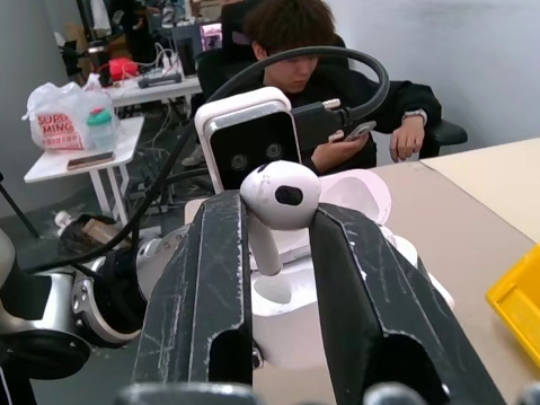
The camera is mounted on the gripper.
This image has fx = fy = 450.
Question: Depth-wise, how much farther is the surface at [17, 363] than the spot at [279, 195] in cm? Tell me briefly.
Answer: Looks like 21.1 cm.

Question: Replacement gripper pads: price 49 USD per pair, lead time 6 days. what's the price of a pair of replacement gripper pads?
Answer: 49 USD

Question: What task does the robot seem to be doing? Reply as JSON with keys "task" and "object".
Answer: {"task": "picking up or placing an earbud", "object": "white earbud"}

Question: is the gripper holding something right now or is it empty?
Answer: It's holding a white earbud between its two black fingers.

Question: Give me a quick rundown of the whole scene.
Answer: A black two-finger gripper holds a white earbud over a light tabletop, with a white and pink object behind it and part of a yellow container at the right edge. Another robot arm with a camera-like device and a thick black cable is in view. In the background, a person in black sits looking at a phone, near a small white table with a plastic bag on it and a cluttered desk.

